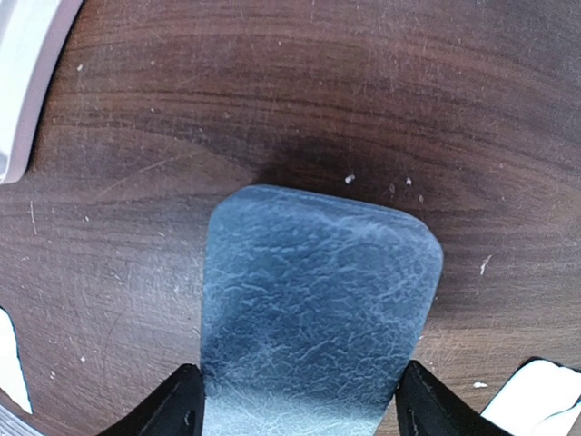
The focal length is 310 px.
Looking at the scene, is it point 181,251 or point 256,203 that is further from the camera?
point 181,251

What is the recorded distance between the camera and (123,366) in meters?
0.138

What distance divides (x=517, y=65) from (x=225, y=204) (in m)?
0.122

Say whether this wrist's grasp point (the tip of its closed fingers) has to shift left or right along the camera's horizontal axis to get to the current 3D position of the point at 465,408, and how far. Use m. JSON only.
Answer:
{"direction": "right", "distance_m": 0.041}

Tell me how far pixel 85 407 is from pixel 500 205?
275 millimetres

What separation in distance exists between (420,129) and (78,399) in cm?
26.1

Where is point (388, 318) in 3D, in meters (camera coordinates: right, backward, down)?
(0.026, -0.080, 0.029)

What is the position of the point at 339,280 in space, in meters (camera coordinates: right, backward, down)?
(0.012, -0.080, 0.017)

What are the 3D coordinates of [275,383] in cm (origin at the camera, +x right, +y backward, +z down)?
(-0.6, -8.5, 5.1)

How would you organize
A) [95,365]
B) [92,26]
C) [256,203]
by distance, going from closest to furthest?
[256,203] → [92,26] → [95,365]

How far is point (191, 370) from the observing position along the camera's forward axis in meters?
0.086

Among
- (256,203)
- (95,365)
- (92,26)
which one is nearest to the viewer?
(256,203)

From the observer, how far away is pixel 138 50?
0.103 meters

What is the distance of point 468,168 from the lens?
0.333ft

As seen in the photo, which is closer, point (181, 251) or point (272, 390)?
point (272, 390)

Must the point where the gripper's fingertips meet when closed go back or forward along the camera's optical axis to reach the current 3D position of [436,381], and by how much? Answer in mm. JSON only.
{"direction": "back", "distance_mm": 18}

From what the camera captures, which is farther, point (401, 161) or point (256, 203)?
point (401, 161)

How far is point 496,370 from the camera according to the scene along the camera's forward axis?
0.118m

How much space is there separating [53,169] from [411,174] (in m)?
0.161

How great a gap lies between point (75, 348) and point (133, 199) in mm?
111

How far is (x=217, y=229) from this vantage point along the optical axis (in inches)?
3.21

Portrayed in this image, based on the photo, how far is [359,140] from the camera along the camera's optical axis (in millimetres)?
104

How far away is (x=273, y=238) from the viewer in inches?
3.14

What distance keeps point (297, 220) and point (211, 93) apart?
6.1 centimetres

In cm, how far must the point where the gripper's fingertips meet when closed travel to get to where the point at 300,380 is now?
0.9

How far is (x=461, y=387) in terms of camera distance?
121 millimetres

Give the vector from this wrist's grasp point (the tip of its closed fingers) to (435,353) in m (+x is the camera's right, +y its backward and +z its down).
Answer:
(0.061, -0.026, 0.007)
